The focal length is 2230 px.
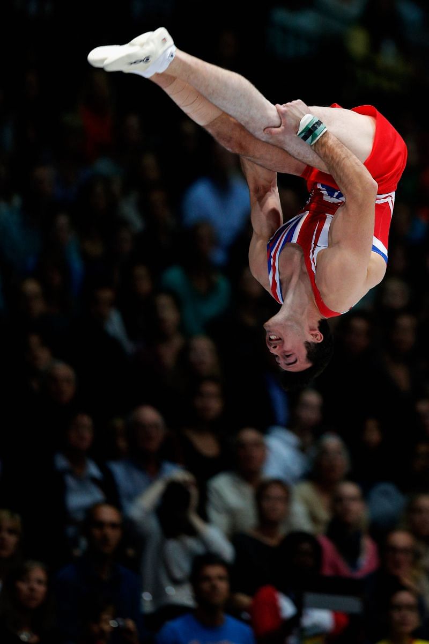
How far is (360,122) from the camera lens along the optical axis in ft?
36.7

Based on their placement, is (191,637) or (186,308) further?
(186,308)

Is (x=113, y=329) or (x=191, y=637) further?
(x=113, y=329)

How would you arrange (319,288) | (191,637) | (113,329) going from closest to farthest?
(319,288)
(191,637)
(113,329)

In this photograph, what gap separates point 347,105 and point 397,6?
18.1 feet

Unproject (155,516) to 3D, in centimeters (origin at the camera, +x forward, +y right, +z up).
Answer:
(1477, -39, -129)

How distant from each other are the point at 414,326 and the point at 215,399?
180 inches

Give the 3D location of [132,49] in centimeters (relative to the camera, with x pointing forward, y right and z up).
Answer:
(1012, -37, 124)

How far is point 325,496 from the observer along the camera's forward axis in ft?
56.5

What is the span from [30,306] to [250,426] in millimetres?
2357

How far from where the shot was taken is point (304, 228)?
36.3 ft

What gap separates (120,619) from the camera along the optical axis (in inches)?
531

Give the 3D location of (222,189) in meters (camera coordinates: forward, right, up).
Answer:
(21.25, 0.08, 1.26)

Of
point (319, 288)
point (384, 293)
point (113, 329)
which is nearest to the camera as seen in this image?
point (319, 288)

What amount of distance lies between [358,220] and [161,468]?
19.0 feet

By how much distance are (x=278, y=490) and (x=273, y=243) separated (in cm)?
453

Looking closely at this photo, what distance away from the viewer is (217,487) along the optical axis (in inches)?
625

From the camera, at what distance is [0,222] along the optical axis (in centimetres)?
1777

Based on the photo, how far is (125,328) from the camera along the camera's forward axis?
1841 cm

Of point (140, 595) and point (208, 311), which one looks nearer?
point (140, 595)

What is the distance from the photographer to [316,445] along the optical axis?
17656mm

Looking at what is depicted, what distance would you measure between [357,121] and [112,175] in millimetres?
8720

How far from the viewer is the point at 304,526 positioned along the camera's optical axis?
1633cm
